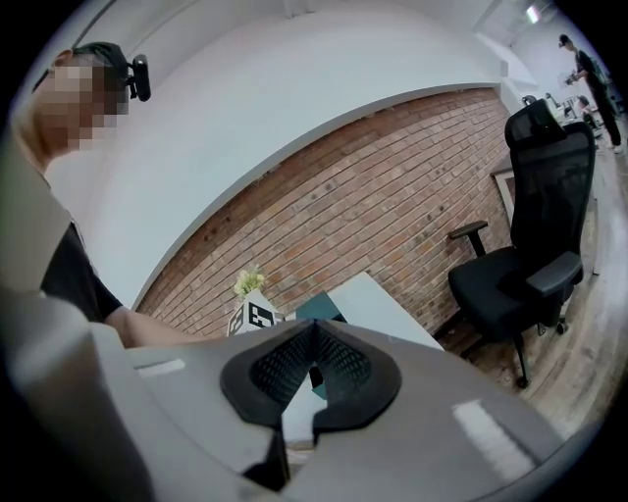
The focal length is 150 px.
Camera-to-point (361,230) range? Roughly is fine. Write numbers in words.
seven hundred nine millimetres
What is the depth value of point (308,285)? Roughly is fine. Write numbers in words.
seven hundred fifty-two millimetres
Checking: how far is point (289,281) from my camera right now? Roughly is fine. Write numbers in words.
seven hundred fifty-four millimetres
